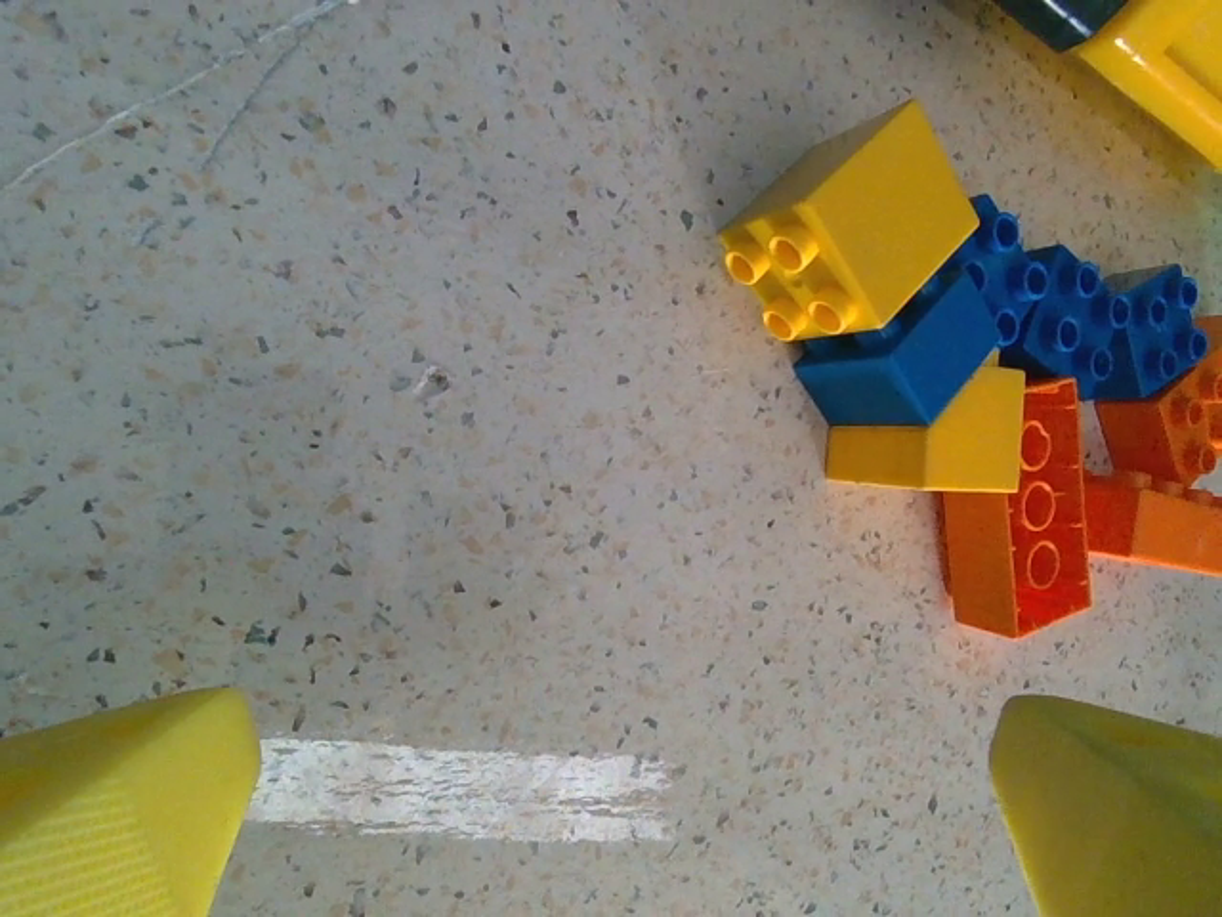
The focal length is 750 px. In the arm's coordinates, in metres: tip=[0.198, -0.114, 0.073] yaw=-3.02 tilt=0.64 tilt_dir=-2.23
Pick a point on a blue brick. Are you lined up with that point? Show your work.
Blue brick: pixel (888, 377)
Where the gripper would land if it went straight down: (474, 616)
Gap right in the image ~ 0.082 m
Gap up in the image ~ 0.049 m
Image right, in the arm's axes = (cos(yaw), sin(yaw)) = (cos(-3.02), sin(-3.02)) = (-0.993, -0.121)
Image up, in the arm's axes = (-sin(yaw), cos(yaw)) = (0.121, -0.993)
Move = gap right * image right + gap up * image up = 0.082 * (-0.993, -0.121) + 0.049 * (0.121, -0.993) = (-0.075, -0.059) m
Target = tip + move = (0.198, -0.114) + (-0.075, -0.059) = (0.123, -0.173) m
Length of the move = sqrt((-0.075)**2 + (-0.059)**2) = 0.095 m
Lined up (within 0.02 m)? 0.095 >= 0.02, so no
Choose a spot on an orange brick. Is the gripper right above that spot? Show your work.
Orange brick: pixel (1016, 545)
Where the gripper would land if it went straight down: (474, 616)
Gap right in the image ~ 0.139 m
Gap up in the image ~ 0.008 m
Image right, in the arm's axes = (cos(yaw), sin(yaw)) = (cos(-3.02), sin(-3.02)) = (-0.993, -0.121)
Image up, in the arm's axes = (-sin(yaw), cos(yaw)) = (0.121, -0.993)
Move = gap right * image right + gap up * image up = 0.139 * (-0.993, -0.121) + 0.008 * (0.121, -0.993) = (-0.137, -0.025) m
Target = tip + move = (0.198, -0.114) + (-0.137, -0.025) = (0.061, -0.139) m
Length of the move = sqrt((-0.137)**2 + (-0.025)**2) = 0.139 m
Lined up (within 0.02 m)? 0.139 >= 0.02, so no
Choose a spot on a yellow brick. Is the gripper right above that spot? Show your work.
Yellow brick: pixel (867, 214)
Where the gripper would land if it went straight down: (474, 616)
Gap right in the image ~ 0.072 m
Gap up in the image ~ 0.082 m
Image right, in the arm's axes = (cos(yaw), sin(yaw)) = (cos(-3.02), sin(-3.02)) = (-0.993, -0.121)
Image up, in the arm's axes = (-sin(yaw), cos(yaw)) = (0.121, -0.993)
Move = gap right * image right + gap up * image up = 0.072 * (-0.993, -0.121) + 0.082 * (0.121, -0.993) = (-0.062, -0.090) m
Target = tip + move = (0.198, -0.114) + (-0.062, -0.090) = (0.136, -0.204) m
Length of the move = sqrt((-0.062)**2 + (-0.090)**2) = 0.109 m
Lined up (within 0.02 m)? 0.109 >= 0.02, so no
